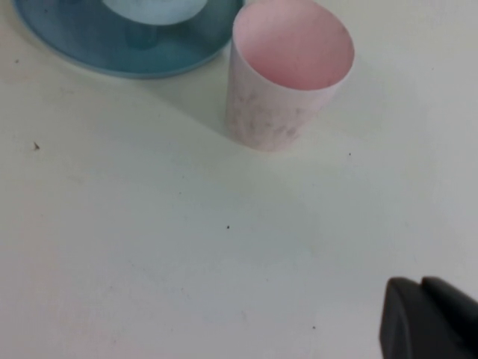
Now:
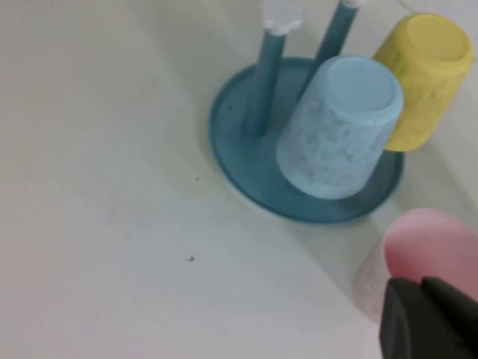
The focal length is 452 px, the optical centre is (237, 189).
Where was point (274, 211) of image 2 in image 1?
[118, 71]
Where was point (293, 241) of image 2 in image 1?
[151, 98]
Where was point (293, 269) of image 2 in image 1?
[160, 125]
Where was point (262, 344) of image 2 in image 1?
[150, 206]
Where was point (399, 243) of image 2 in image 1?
[256, 54]
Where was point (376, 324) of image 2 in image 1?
[261, 151]
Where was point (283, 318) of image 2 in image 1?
[164, 174]
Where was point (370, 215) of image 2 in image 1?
[222, 50]
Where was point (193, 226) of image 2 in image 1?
[26, 112]
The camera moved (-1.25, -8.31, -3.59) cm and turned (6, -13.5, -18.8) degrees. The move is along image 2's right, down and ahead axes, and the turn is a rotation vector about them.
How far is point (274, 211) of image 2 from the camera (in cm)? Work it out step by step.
Same point in image 1: (118, 71)
Lens distortion: small
Without the rotation = (118, 71) rotated by (-6, 13.5, 18.8) degrees = (261, 109)
Parallax in y = 109 - 211 = -102 px
Pixels from centre = 109 - 189 = -80 px
Depth = (focal length × move down - pixels from centre × move ahead) / parallax = (452 × (-8.31) - (-80) × (-3.59)) / (-102) = (-3756.12 - 287.2) / (-102) = -4043.32 / (-102) = 39.6 cm
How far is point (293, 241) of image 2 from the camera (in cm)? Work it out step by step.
Same point in image 1: (151, 98)
Lens distortion: small
Without the rotation = (151, 98) rotated by (-6, 13.5, 18.8) degrees = (283, 141)
Parallax in y = 141 - 241 = -100 px
Pixels from centre = 141 - 189 = -48 px
Depth = (focal length × move down - pixels from centre × move ahead) / parallax = (452 × (-8.31) - (-48) × (-3.59)) / (-100) = (-3756.12 - 172.32) / (-100) = -3928.44 / (-100) = 39.3 cm
